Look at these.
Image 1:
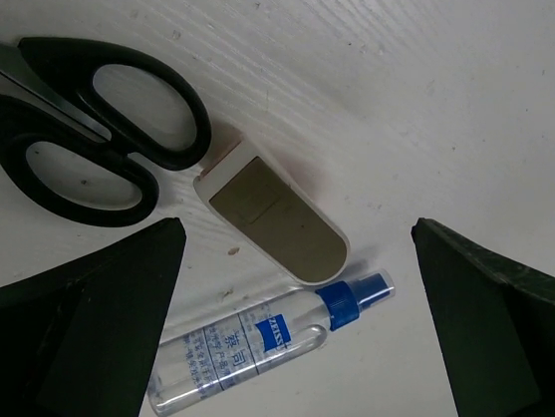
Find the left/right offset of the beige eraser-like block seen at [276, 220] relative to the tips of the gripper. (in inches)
left 0.3 inches
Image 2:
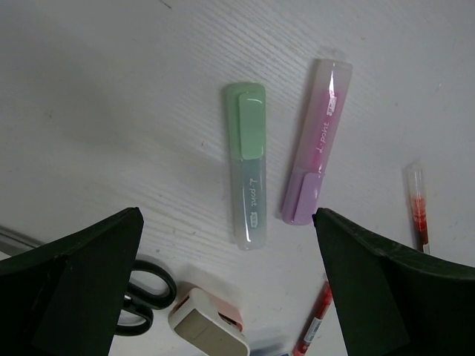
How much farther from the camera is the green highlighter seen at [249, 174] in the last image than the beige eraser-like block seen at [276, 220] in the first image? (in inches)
2.3 inches
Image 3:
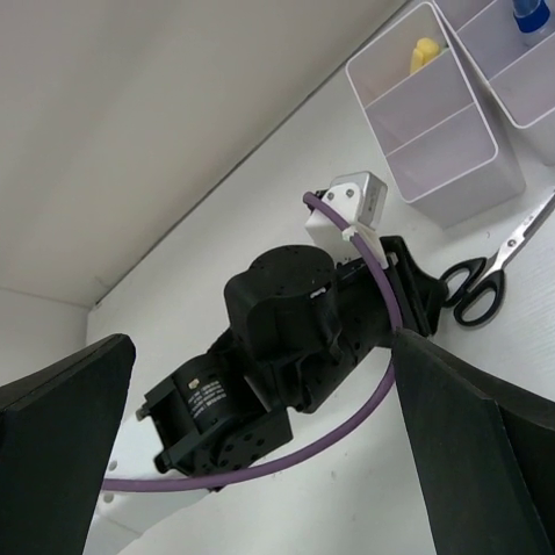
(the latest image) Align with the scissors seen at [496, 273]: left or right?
right
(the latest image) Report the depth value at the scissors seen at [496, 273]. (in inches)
16.6 inches
